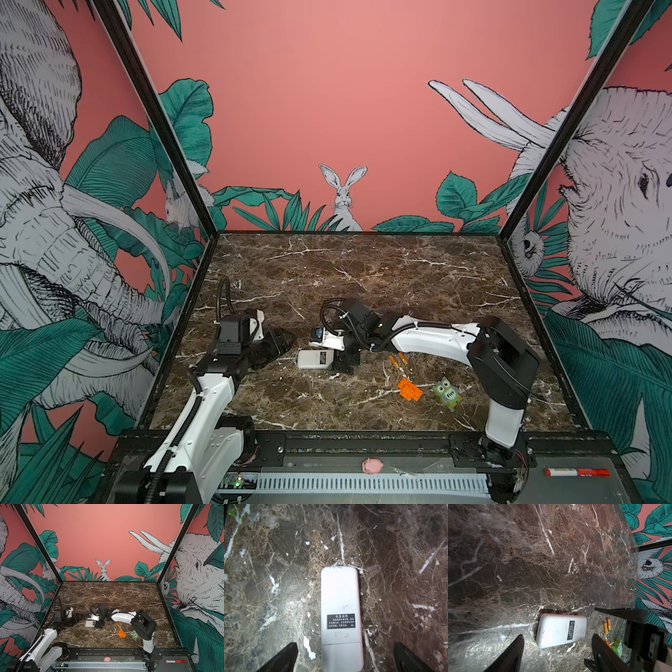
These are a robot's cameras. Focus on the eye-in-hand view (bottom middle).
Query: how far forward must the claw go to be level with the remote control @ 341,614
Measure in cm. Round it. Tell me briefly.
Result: Still 4 cm.
